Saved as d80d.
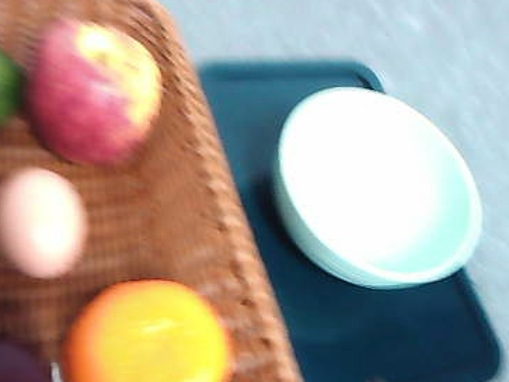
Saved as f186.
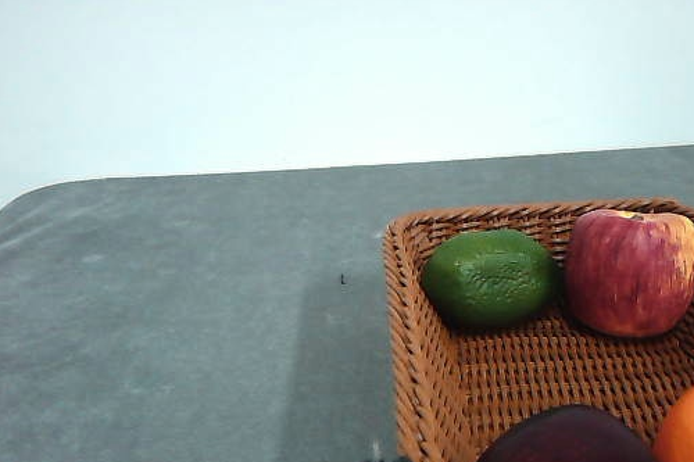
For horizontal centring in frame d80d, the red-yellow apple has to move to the right.
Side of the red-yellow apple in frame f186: right.
